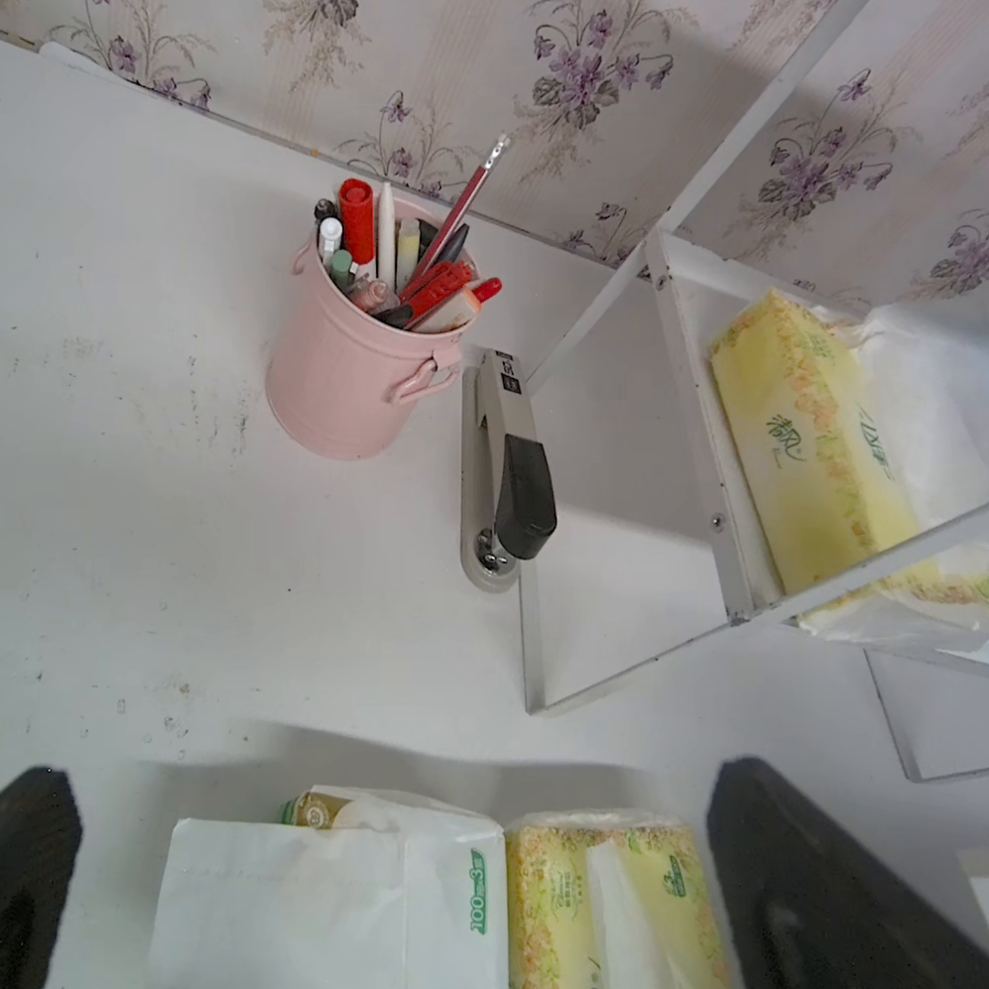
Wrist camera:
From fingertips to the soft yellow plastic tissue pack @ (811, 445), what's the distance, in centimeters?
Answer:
21.4 cm
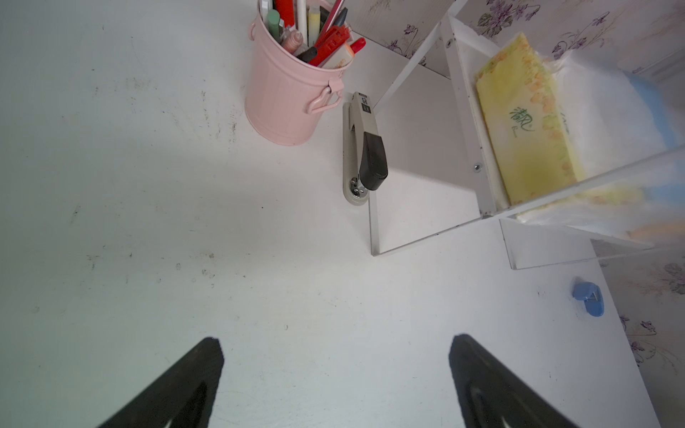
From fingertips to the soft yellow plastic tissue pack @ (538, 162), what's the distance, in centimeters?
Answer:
16.5 cm
